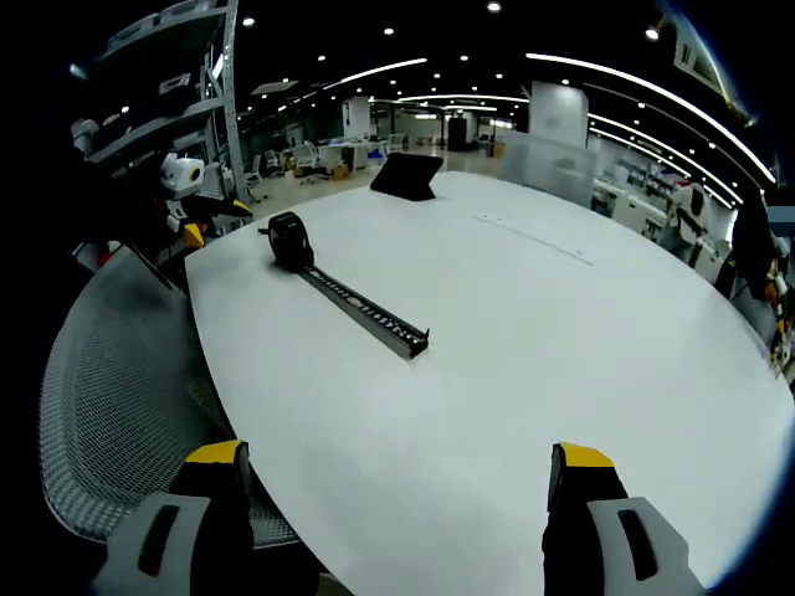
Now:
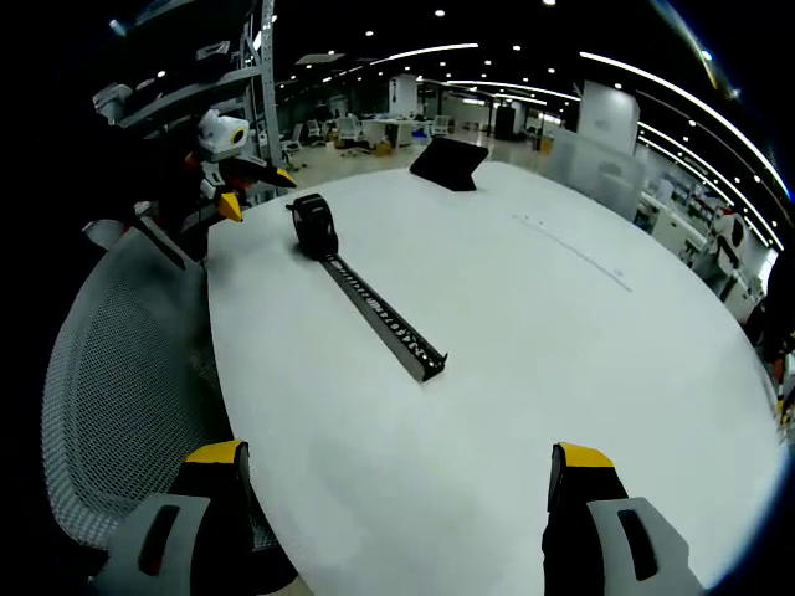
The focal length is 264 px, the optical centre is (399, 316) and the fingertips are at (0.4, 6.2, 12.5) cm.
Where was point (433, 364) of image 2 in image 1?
[417, 341]
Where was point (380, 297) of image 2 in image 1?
[360, 295]
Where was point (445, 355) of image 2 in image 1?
[427, 331]
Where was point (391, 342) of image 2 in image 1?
[375, 329]
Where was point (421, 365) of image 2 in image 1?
[406, 344]
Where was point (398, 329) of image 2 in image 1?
[380, 318]
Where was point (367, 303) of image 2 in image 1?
[347, 302]
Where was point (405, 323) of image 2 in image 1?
[386, 312]
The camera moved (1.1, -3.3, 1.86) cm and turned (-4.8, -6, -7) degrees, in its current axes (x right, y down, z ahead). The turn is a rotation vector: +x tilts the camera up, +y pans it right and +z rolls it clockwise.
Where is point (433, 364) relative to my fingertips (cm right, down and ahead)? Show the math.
Same point in image 1: (417, 341)
Lens distortion: small
Corrected for the turn = (417, 341) rotated by (4.8, 6, 7) degrees = (443, 323)
Disparity in y = 323 − 364 = -41 px
Pixels from centre = 323 − 316 = 7 px
Depth = (focal length × move down − pixels from centre × move ahead) ÷ disparity = (264 × (-3.3) − 7 × 1.86) ÷ (-41) = (-871.2 − 13.02) ÷ (-41) = -884.22 ÷ (-41) = 21.6 cm
Right of the camera = (x − centre x) × depth ÷ focal length = (433 − 399) × 21.6 ÷ 264 = 2.8 cm
Down from the camera = (y − centre y) × depth ÷ focal length = (364 − 316) × 21.6 ÷ 264 = 3.9 cm
Offset = (right, down, depth) − fingertips = (2.8, 3.9, 21.6) − (0.4, 6.2, 12.5) = (2.4, -2.3, 9.1) cm
Between the fingers? no
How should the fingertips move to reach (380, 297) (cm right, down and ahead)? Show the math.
Same point in image 1: (360, 295)
Lens distortion: small
Corrected for the turn = (360, 295) rotated by (4.8, 6, 7) degrees = (392, 270)
Disparity in y = 270 − 297 = -27 px
Pixels from centre = 270 − 316 = -46 px
Depth = (focal length × move down − pixels from centre × move ahead) ÷ disparity = (264 × (-3.3) − (-46) × 1.86) ÷ (-27) = (-871.2 − (-85.56)) ÷ (-27) = -785.64 ÷ (-27) = 29.1 cm
Right of the camera = (x − centre x) × depth ÷ focal length = (380 − 399) × 29.1 ÷ 264 = -2.1 cm
Down from the camera = (y − centre y) × depth ÷ focal length = (297 − 316) × 29.1 ÷ 264 = -2.1 cm
Offset = (right, down, depth) − fingertips = (-2.1, -2.1, 29.1) − (0.4, 6.2, 12.5) = (-2.5, -8.3, 16.6) cm
Between the fingers? no
